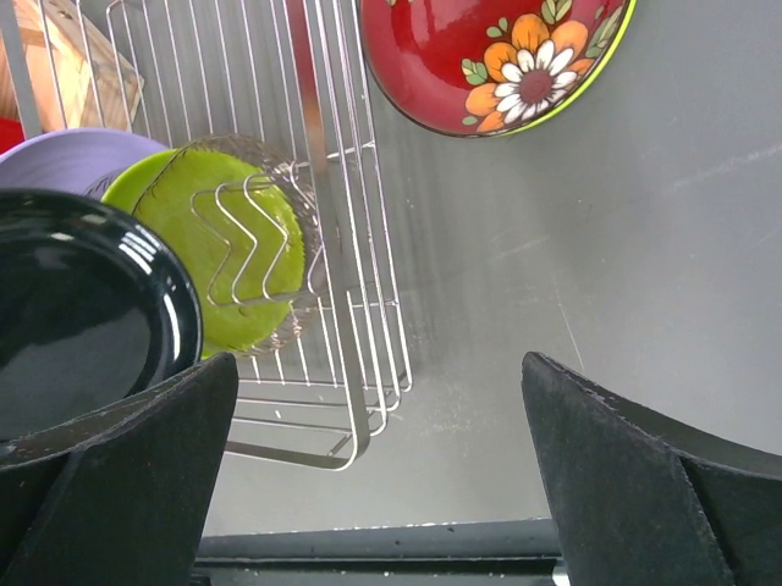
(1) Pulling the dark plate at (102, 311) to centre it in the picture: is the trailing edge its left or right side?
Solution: left
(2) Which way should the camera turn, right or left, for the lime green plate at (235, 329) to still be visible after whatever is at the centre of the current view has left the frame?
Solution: left
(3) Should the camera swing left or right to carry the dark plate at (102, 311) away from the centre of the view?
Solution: right
